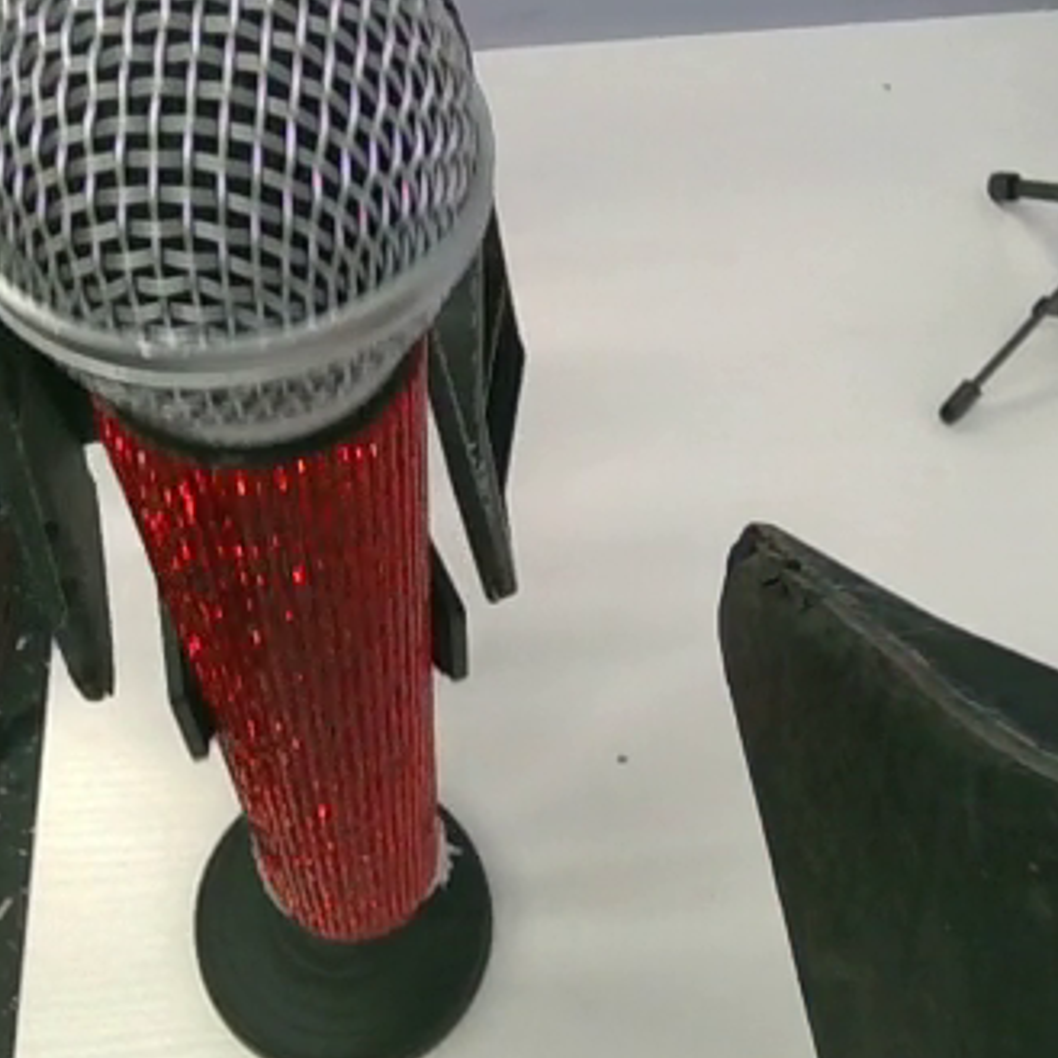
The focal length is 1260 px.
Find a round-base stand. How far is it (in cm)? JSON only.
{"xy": [329, 1011], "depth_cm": 43.5}
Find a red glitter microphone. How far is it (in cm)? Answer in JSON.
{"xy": [223, 168], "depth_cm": 10.8}
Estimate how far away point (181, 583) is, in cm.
16.4
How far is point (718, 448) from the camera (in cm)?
59.3
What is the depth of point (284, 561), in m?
0.153
